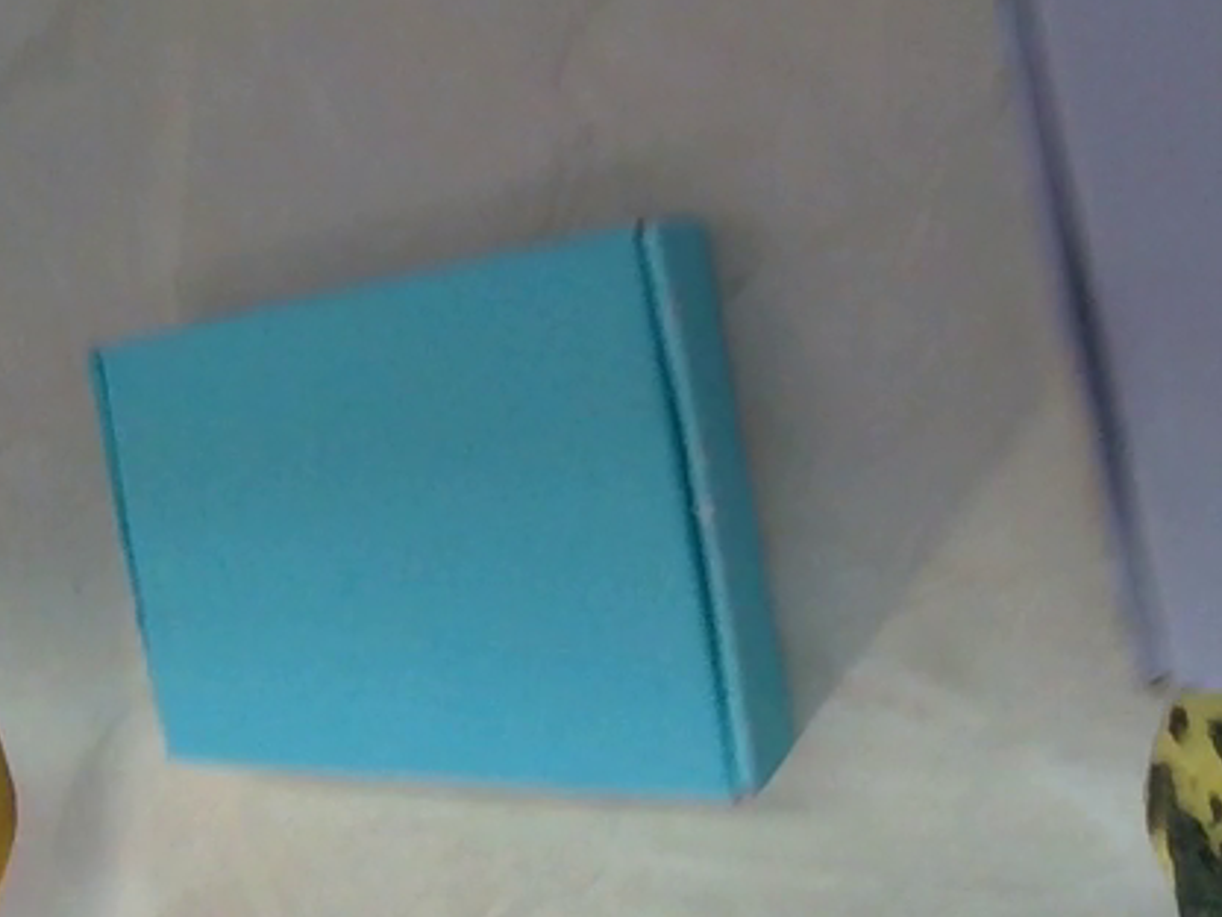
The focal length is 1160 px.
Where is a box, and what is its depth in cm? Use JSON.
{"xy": [442, 530], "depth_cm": 28.9}
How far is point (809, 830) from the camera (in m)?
0.278
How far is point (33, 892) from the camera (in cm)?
46.1
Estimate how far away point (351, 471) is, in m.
0.303
